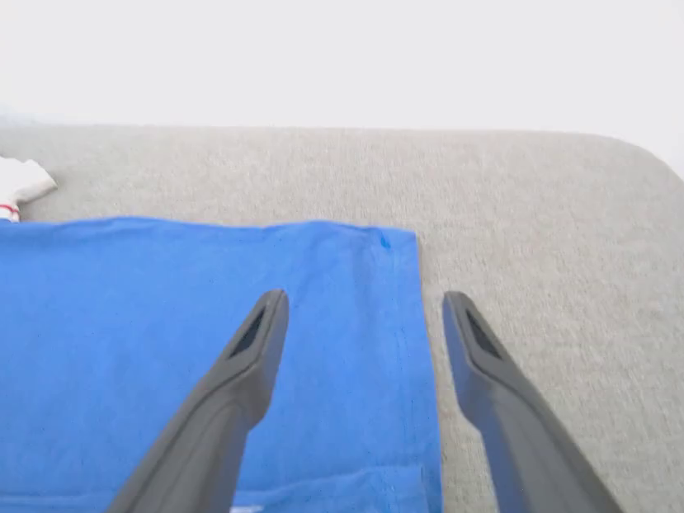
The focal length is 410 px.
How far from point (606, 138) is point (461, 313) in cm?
41.7

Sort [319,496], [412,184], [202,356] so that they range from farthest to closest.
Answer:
[412,184] → [202,356] → [319,496]

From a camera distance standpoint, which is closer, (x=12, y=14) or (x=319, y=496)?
(x=319, y=496)

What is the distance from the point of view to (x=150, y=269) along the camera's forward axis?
275mm

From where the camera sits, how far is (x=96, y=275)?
10.72 inches

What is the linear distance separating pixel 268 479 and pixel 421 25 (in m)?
0.487

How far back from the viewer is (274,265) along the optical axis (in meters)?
0.273

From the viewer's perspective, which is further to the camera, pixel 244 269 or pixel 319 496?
pixel 244 269

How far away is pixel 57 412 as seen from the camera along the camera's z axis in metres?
0.207

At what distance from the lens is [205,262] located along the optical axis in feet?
0.911

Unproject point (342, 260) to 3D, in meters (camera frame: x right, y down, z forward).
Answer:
(0.001, 0.003, 0.275)

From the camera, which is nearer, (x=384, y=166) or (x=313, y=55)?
(x=384, y=166)

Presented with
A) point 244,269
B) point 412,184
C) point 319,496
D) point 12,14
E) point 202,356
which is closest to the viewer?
point 319,496

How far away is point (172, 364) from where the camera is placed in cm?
22.3

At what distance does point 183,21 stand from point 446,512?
0.533 meters

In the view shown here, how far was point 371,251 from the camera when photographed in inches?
11.05

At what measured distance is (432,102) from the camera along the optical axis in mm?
539

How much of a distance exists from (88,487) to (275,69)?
0.469 meters

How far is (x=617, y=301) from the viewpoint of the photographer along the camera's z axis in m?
0.257

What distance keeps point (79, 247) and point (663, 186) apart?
0.481m

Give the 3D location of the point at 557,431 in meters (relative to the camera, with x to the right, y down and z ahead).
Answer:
(0.037, 0.030, 0.065)

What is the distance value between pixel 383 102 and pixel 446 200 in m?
0.265

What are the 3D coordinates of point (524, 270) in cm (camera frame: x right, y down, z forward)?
(12.6, 0.9, 27.3)
